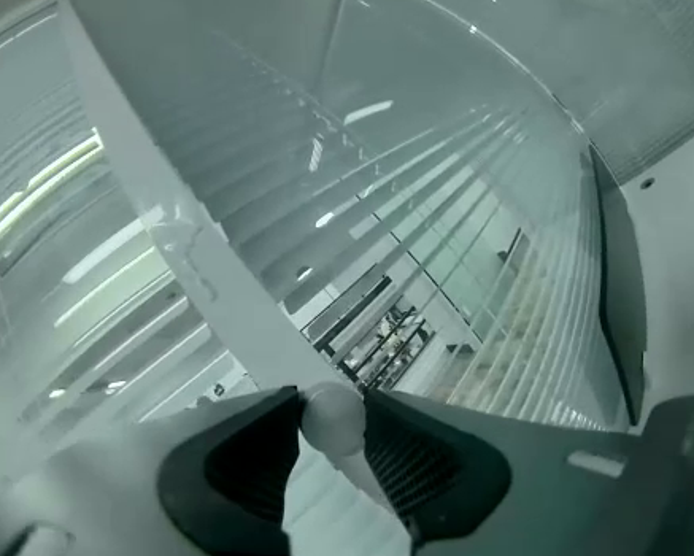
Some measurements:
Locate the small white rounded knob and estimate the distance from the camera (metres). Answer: 334,413, 0.098 m
